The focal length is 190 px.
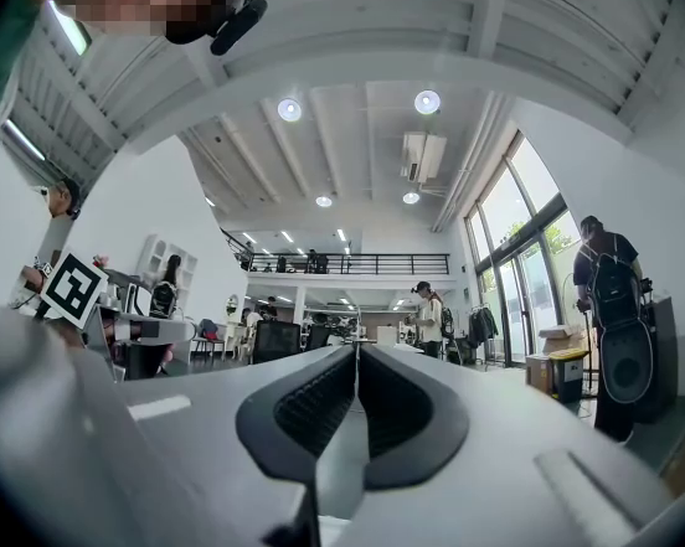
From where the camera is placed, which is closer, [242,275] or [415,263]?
[242,275]

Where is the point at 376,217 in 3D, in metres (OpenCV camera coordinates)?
(1.237, -2.041, 6.555)

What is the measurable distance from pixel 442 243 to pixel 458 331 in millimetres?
2943

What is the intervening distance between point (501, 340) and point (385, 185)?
5.62 meters

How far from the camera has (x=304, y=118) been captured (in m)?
3.94

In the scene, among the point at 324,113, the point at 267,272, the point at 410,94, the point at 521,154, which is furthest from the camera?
the point at 267,272

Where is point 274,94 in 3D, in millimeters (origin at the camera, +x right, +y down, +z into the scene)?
(-489, -1181, 907)

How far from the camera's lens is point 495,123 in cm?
223.2

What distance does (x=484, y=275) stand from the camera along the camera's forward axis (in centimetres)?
406.7

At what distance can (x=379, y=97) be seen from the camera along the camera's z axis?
3098 mm

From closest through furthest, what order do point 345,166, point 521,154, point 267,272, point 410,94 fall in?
point 521,154
point 410,94
point 345,166
point 267,272

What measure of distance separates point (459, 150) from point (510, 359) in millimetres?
5272

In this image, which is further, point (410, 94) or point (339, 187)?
point (339, 187)

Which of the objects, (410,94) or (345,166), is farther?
(345,166)

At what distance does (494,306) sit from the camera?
363.2 centimetres

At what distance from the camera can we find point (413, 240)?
19.961ft

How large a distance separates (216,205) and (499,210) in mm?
9920

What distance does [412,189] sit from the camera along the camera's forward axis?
222.64 inches

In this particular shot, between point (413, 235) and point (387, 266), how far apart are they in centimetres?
146.6

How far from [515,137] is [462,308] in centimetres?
442.7

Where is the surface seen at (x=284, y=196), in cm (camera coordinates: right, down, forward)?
(-236.8, -305.0, 703.9)

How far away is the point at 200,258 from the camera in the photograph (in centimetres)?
322.9

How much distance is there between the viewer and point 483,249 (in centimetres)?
409.9
